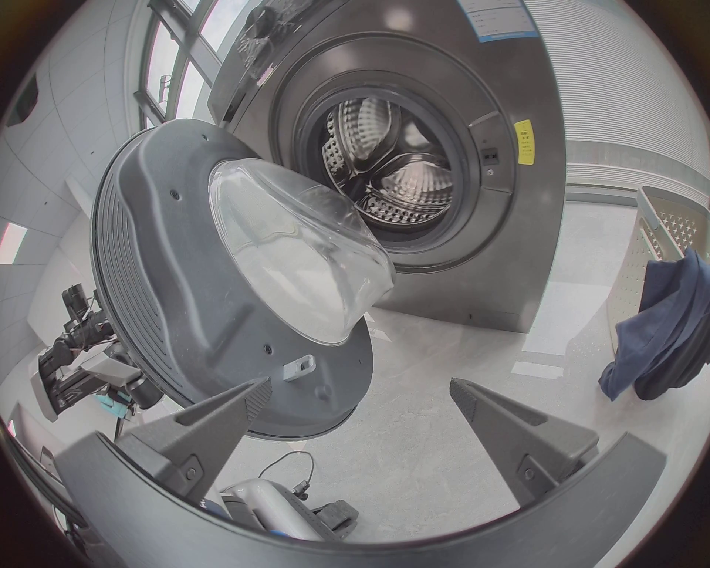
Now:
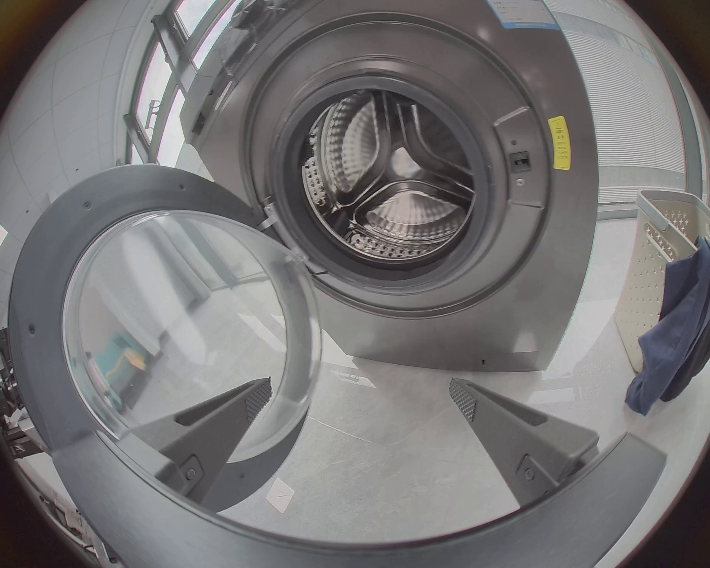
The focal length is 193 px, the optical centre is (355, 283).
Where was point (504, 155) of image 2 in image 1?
[477, 151]
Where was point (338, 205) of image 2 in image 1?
[356, 172]
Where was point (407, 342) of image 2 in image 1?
[409, 293]
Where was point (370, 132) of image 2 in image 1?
[384, 107]
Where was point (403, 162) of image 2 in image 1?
[414, 134]
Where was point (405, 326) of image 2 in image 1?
[407, 279]
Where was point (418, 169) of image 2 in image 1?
[427, 142]
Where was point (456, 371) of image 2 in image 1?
[450, 323]
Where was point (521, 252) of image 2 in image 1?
[494, 227]
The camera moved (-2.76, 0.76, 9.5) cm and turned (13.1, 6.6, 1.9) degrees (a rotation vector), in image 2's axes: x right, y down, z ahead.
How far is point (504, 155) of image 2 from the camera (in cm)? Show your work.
Match in image 1: (477, 151)
Lens distortion: too large to triangulate
Depth ≈ 14.3 cm
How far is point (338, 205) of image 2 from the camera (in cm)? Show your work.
Match in image 1: (356, 172)
Lens distortion: too large to triangulate
Depth ≈ 57.1 cm
